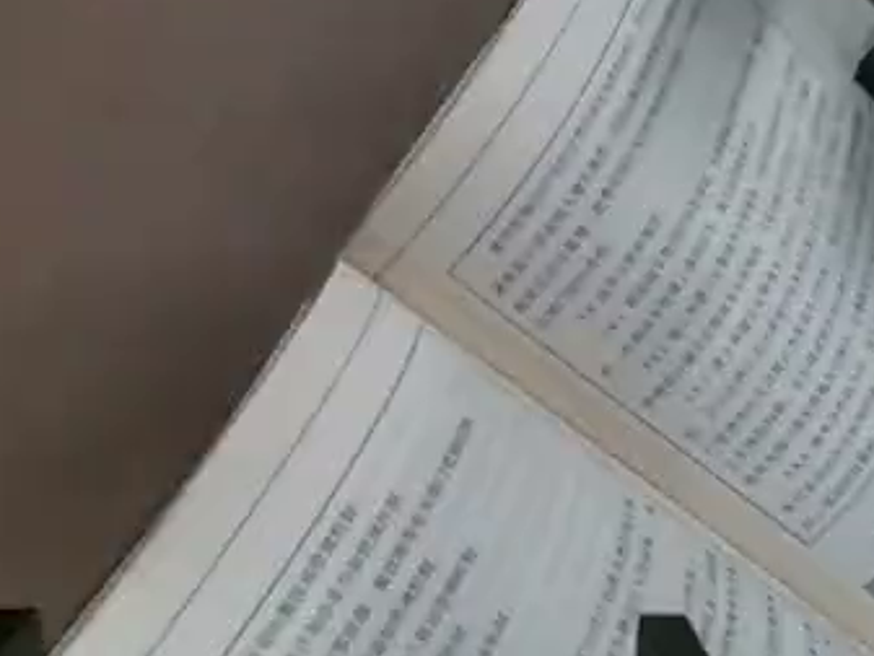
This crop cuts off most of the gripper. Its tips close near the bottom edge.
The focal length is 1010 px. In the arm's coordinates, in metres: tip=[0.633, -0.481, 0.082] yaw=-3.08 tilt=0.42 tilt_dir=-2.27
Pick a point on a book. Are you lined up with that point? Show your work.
Book: at (724, 346)
Going straight down, the gripper lands at: (297, 598)
Gap right in the picture ≈ 0.107 m
Gap up in the picture ≈ 0.055 m
Picture right, in the arm's axes = (cos(yaw), sin(yaw)) = (cos(-3.08), sin(-3.08)) = (-0.998, -0.062)
Picture up, in the arm's axes = (-sin(yaw), cos(yaw)) = (0.062, -0.998)
Move = gap right · picture right + gap up · picture up = 0.107 · (-0.998, -0.062) + 0.055 · (0.062, -0.998) = (-0.103, -0.062) m
Target = tip + move = (0.633, -0.481) + (-0.103, -0.062) = (0.530, -0.543) m
Distance to move = √((-0.103)² + (-0.062)²) = 0.120 m
Lined up (within 0.02 m)? 0.120 ≥ 0.02, so no
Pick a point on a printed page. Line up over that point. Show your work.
Printed page: at (870, 338)
Going straight down, the gripper lands at: (297, 598)
Gap right in the picture ≈ 0.150 m
Gap up in the picture ≈ 0.058 m
Picture right, in the arm's axes = (cos(yaw), sin(yaw)) = (cos(-3.08), sin(-3.08)) = (-0.998, -0.062)
Picture up, in the arm's axes = (-sin(yaw), cos(yaw)) = (0.062, -0.998)
Move = gap right · picture right + gap up · picture up = 0.150 · (-0.998, -0.062) + 0.058 · (0.062, -0.998) = (-0.146, -0.067) m
Target = tip + move = (0.633, -0.481) + (-0.146, -0.067) = (0.487, -0.548) m
Distance to move = √((-0.146)² + (-0.067)²) = 0.161 m
Lined up before moving (within 0.02 m)? 0.161 ≥ 0.02, so no
